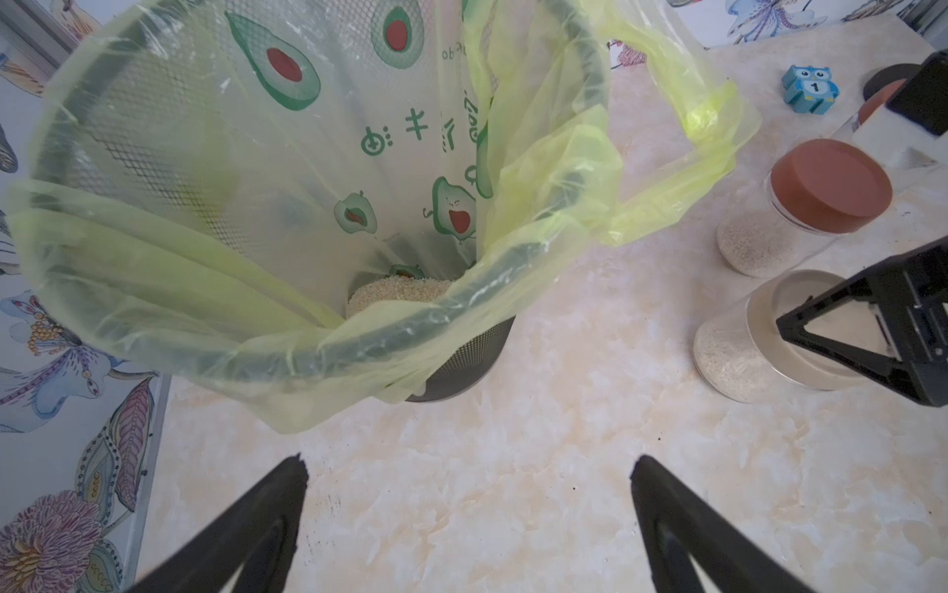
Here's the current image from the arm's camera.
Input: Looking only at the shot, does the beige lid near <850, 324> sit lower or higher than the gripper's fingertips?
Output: Higher
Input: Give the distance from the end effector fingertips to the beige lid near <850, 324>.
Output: Around 22.4 cm
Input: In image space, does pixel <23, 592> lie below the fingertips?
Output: Yes
